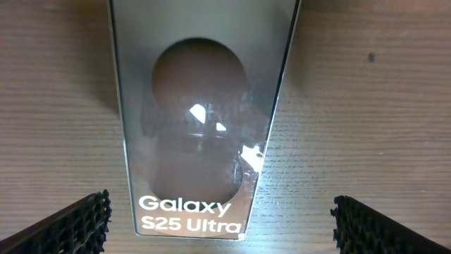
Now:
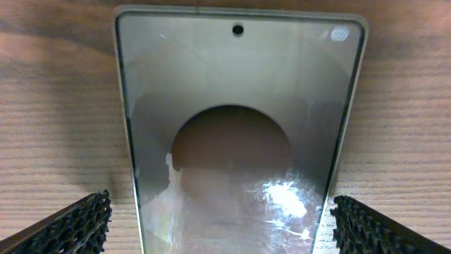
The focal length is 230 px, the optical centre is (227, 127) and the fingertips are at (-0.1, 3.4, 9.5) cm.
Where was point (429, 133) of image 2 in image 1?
[351, 75]
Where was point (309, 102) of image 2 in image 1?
[258, 39]
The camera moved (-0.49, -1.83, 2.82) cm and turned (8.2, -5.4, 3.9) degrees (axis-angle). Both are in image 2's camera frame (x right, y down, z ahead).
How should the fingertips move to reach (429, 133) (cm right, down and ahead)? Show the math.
Match in image 1: (351, 75)
Lens distortion: small
With the camera's turn undone = (351, 75) rotated by (-8.2, 5.4, -3.9) degrees = (374, 98)
Parallax in x = 374 - 429 = -55 px
Pixels from centre = 374 - 227 = 147 px
Depth = (focal length * move right - pixels from centre * move ahead) / parallax = (230 * (-0.49) - 147 * 2.82) / (-55) = (-112.7 - 414.54) / (-55) = -527.24 / (-55) = 9.6 cm
Right of the camera ≈ 8.6 cm
Down from the camera ≈ 0.3 cm
From the fingertips = (right, down, depth) - fingertips = (8.6, 0.3, 9.6) - (-0.1, 3.4, 9.5) = (8.7, -3.1, 0.1) cm
Between the fingers? no
